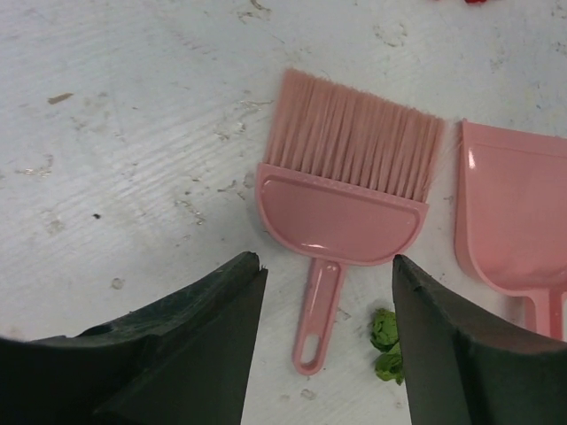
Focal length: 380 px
The gripper's remaining advance to be level with the pink hand brush located at column 344, row 172 is 10.7 cm.
The side offset from the fingertips to the pink hand brush located at column 344, row 172 works out to 0.8 cm right.
